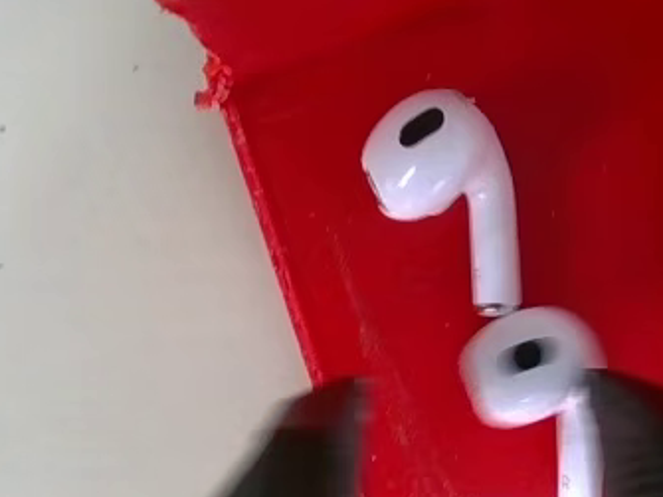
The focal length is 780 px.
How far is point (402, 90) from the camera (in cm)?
13.0
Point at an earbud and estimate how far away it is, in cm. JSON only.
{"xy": [434, 151], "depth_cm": 11.5}
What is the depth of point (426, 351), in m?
0.134
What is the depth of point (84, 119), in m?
0.136
